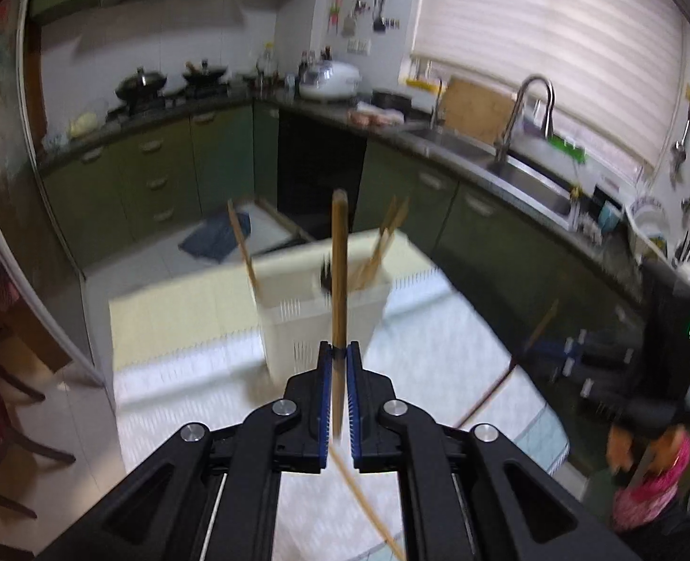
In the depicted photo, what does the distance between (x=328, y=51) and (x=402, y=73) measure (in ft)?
1.665

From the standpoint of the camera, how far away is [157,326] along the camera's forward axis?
1.296ft

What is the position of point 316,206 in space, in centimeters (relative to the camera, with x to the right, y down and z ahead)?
(-14.4, -38.3, 146.6)

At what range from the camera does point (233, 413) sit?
1.070 feet

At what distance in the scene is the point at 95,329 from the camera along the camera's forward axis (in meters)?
1.064

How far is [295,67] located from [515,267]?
1897 mm

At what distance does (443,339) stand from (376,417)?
410 mm

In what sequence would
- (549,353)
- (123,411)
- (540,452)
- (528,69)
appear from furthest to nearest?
(528,69) > (540,452) > (123,411) > (549,353)

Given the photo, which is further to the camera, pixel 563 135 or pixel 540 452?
pixel 563 135

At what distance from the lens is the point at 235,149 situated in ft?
5.113

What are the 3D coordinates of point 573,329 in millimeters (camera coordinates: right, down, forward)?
(745, 158, 728)

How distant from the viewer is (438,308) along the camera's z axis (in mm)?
503

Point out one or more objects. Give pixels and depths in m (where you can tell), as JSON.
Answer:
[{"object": "pale wooden chopstick", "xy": [339, 262]}, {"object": "white utensil holder", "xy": [293, 329], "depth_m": 0.285}]

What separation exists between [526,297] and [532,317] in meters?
0.078

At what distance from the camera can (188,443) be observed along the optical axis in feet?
0.198

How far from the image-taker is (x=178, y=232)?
5.336ft

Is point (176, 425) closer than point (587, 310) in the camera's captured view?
Yes

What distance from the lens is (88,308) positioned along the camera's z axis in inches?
44.51
